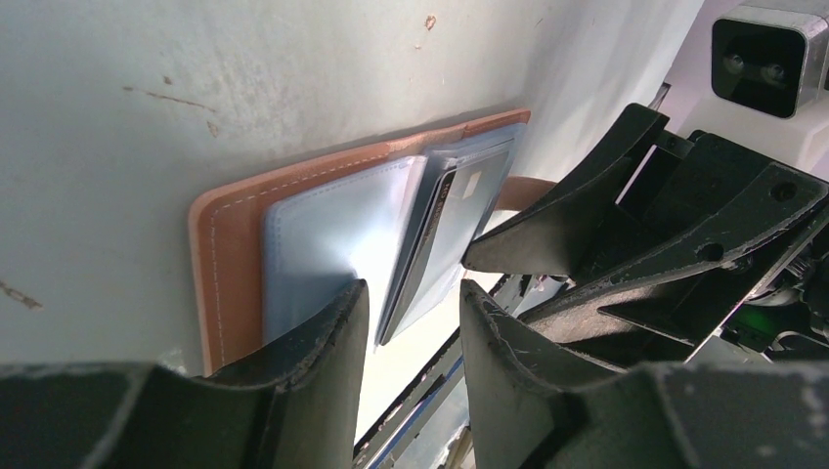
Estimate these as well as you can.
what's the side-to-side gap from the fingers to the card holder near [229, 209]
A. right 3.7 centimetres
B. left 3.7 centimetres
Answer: B.
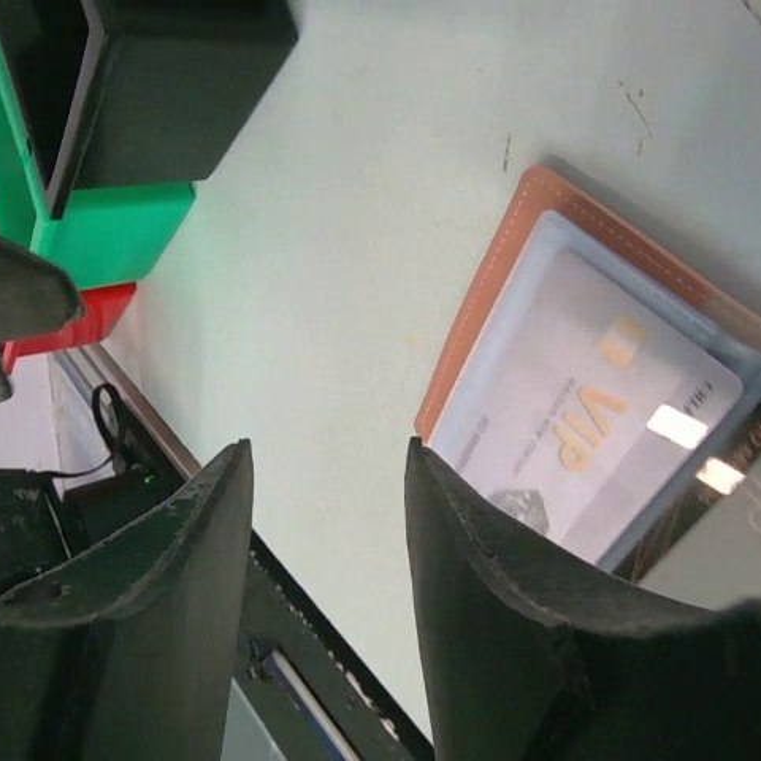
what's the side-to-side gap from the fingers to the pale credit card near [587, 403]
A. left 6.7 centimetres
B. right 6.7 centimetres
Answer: B.
